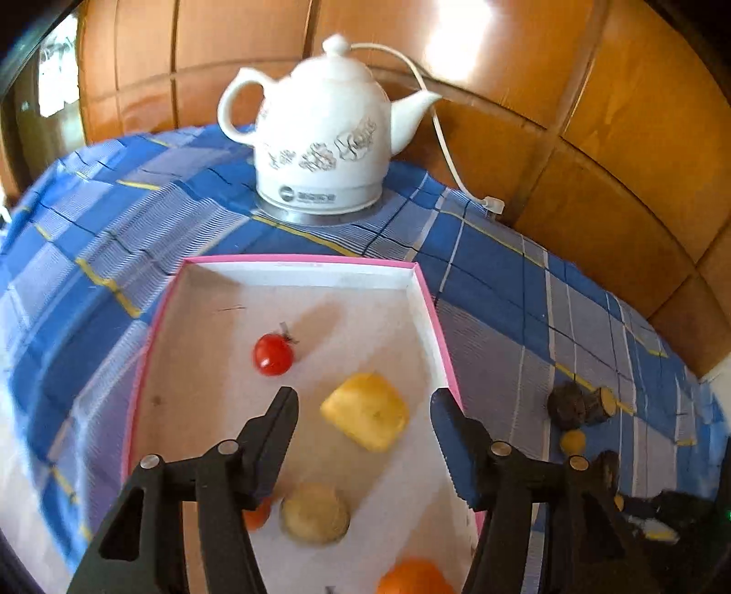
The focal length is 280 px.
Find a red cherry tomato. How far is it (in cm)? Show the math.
Location: (272, 351)
Endpoints: (263, 336), (281, 374)
Span in the image = √((281 - 263)² + (374 - 336)²) = 42 px
Real span ≈ 2.5 cm
Depth = focal length × real span / span in the image = 280 × 2.5 / 42 = 16.7 cm
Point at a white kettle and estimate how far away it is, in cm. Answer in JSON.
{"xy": [328, 133], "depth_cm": 20.0}
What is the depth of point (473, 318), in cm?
23.2
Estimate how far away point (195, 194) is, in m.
0.266
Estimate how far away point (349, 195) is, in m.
0.258
